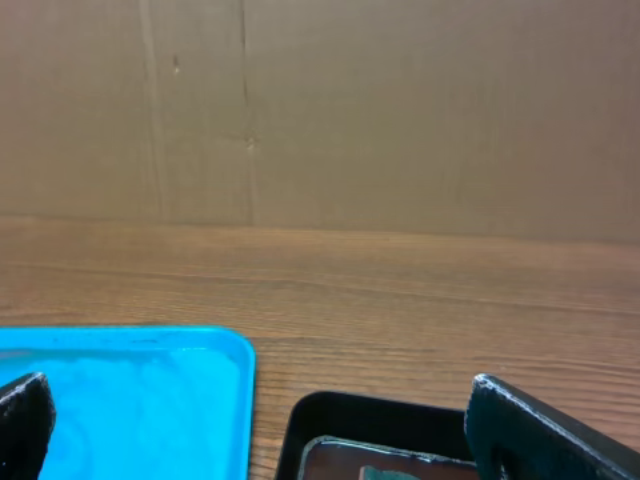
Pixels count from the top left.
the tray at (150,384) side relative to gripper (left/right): Left.
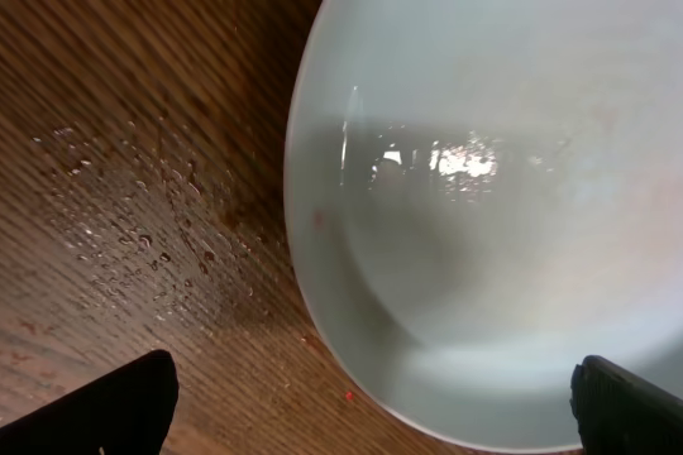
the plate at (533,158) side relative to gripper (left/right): Right.
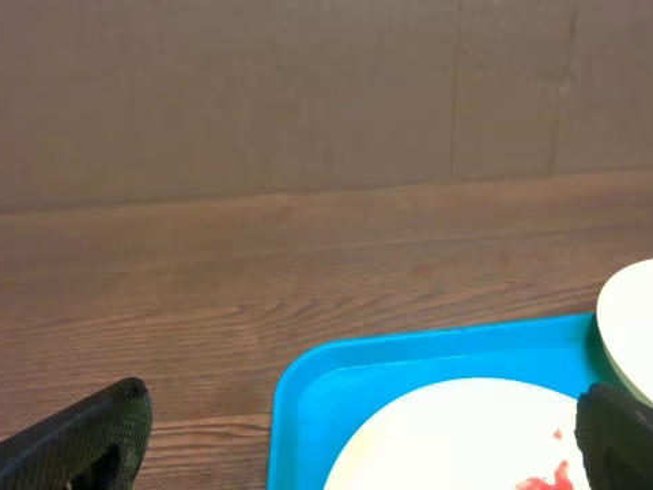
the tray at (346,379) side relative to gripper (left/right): Left.
